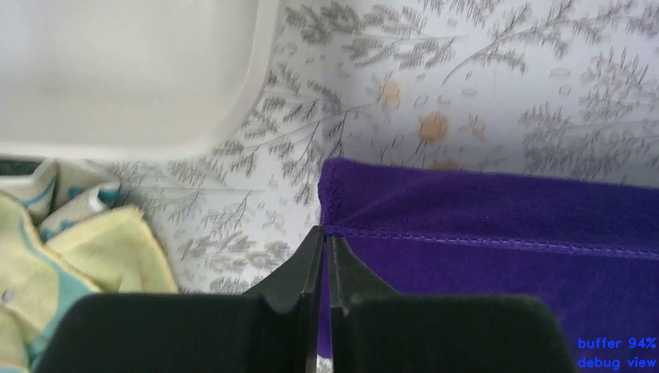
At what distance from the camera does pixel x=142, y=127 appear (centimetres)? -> 20.7
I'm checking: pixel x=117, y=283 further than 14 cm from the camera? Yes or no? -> Yes.
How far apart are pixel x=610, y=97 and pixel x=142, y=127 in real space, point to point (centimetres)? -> 29.6
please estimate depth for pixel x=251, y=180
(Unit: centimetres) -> 25.3
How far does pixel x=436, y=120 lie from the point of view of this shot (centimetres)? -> 22.6
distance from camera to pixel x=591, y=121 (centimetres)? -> 21.6
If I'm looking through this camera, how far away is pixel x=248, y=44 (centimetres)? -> 22.2
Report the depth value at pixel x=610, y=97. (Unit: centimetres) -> 21.1
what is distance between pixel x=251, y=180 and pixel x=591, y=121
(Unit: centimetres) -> 23.7
